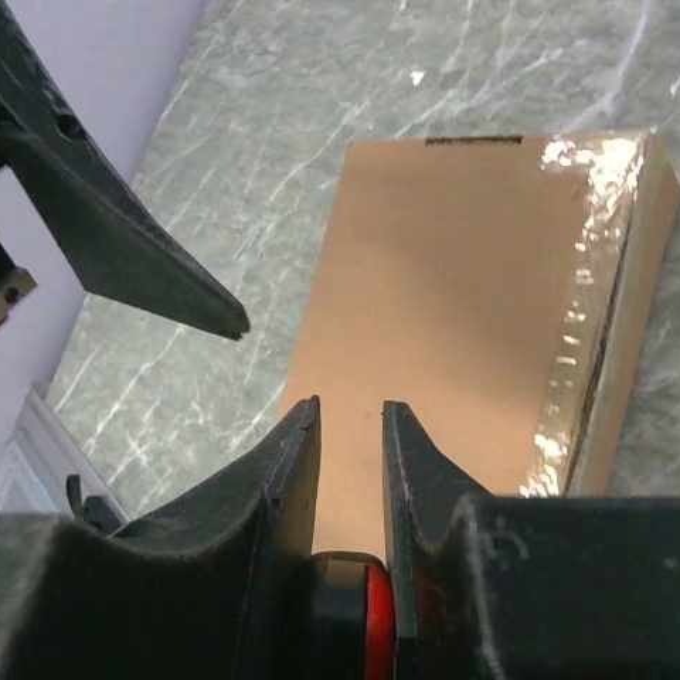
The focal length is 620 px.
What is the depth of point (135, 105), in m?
0.65
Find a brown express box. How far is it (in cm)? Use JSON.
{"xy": [480, 296], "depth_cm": 30.3}
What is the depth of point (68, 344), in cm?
67.6
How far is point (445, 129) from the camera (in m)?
0.42
